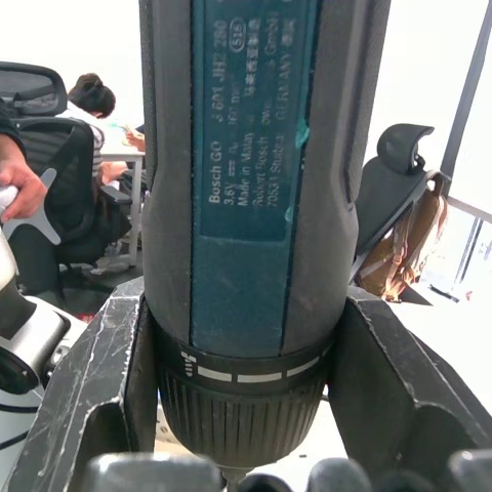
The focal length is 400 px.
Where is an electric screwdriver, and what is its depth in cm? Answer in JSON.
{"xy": [258, 86], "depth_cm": 5.6}
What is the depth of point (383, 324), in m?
0.07
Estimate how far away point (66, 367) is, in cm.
6.3
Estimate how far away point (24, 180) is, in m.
0.59
